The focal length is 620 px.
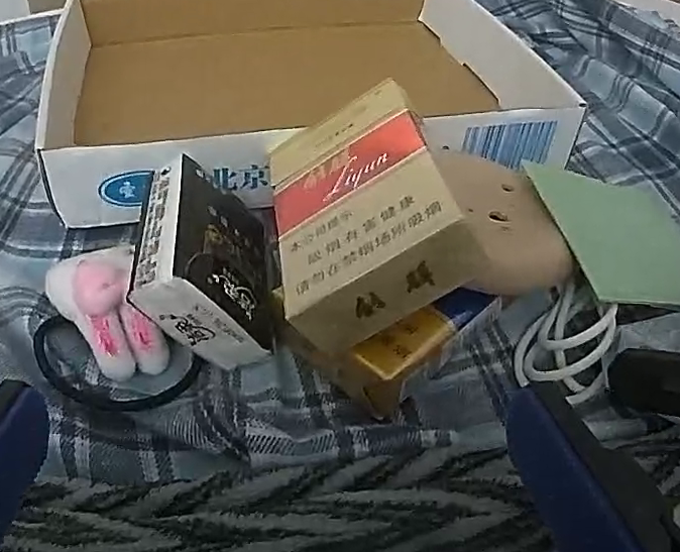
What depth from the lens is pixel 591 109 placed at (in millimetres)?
341

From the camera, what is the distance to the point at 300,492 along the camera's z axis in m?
0.154

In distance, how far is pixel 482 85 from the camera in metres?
0.352

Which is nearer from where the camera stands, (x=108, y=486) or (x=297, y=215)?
(x=108, y=486)

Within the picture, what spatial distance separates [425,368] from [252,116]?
0.564 ft

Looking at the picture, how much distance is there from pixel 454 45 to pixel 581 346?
0.245 m

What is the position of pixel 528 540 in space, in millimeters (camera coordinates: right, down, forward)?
(50, 70, 148)

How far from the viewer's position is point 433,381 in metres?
0.207

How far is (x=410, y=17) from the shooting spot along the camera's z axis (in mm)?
402

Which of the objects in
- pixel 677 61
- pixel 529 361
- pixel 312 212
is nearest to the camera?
pixel 312 212

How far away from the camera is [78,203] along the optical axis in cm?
22.7

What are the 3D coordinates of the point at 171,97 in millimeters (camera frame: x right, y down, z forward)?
(-90, -95, 314)

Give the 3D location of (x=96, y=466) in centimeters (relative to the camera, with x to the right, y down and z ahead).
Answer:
(-6.9, 5.7, 16.4)

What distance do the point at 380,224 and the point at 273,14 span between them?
26.1 cm

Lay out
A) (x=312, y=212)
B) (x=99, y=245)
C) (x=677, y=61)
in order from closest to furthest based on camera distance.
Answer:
(x=312, y=212)
(x=99, y=245)
(x=677, y=61)

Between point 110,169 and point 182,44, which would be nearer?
point 110,169

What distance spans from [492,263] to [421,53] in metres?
0.218

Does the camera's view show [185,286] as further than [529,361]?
No

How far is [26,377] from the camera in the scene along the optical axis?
0.177 meters

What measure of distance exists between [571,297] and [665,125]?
7.10 inches

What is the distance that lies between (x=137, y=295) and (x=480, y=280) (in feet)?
0.354

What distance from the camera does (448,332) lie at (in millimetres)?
196

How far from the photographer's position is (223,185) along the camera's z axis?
241mm
